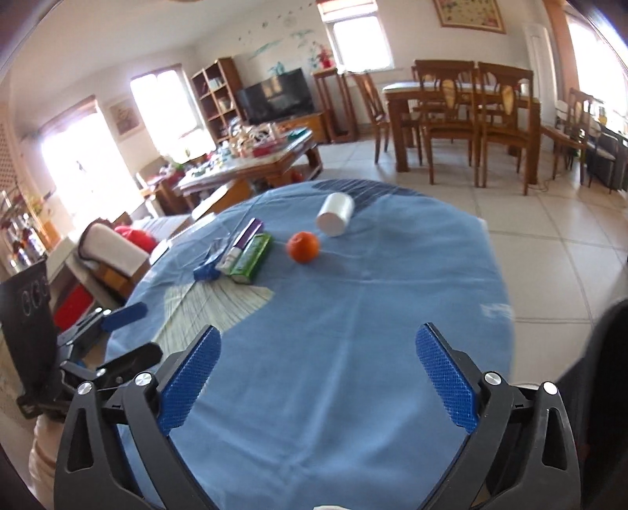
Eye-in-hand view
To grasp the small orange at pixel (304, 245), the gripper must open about 0.038 metres.
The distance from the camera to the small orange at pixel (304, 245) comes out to 0.279 metres.
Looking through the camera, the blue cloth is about 0.161 metres away.
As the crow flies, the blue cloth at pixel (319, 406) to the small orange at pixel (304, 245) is 0.175 metres.
